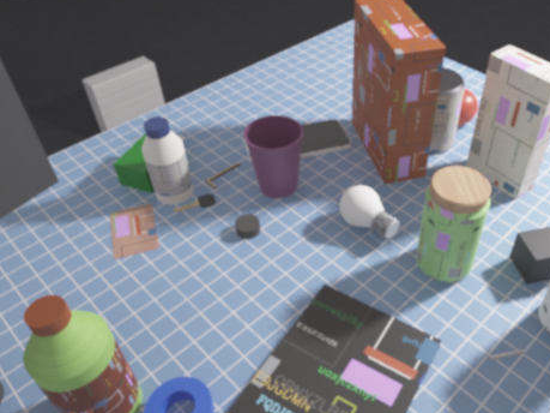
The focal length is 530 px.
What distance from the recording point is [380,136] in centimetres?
71.1

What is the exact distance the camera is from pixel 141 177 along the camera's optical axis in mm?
742

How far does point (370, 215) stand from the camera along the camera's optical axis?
0.642 metres

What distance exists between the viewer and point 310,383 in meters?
0.520

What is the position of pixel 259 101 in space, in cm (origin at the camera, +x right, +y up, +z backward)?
(-2.4, 18.0, -91.1)

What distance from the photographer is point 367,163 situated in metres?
0.771

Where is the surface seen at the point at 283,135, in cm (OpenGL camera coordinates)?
(1.3, 9.8, -72.6)

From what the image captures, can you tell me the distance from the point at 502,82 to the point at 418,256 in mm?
244

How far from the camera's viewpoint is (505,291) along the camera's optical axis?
58.6 centimetres

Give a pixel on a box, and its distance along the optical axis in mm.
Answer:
(515, 119), 634 mm

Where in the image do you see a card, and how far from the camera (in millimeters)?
[133, 231], 707 millimeters

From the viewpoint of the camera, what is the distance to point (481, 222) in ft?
1.764

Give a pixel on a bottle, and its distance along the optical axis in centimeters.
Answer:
[167,162], 69.0 centimeters

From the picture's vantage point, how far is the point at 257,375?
0.532 meters

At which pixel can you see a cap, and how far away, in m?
(247, 226), 0.677 m
